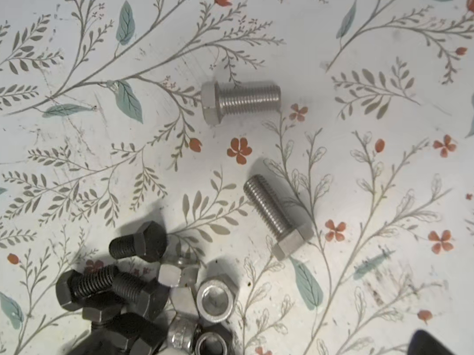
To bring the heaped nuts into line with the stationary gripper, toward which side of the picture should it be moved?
right
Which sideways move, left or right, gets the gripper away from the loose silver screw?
left
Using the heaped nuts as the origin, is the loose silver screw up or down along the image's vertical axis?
up
